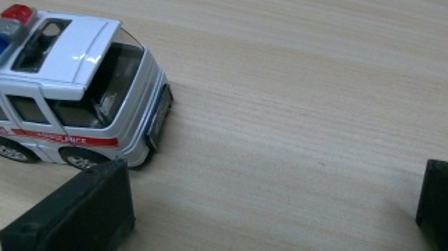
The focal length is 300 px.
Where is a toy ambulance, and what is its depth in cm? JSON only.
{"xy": [70, 97], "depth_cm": 7.6}
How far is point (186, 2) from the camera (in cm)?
15.0
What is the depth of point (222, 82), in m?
0.12
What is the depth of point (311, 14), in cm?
14.5
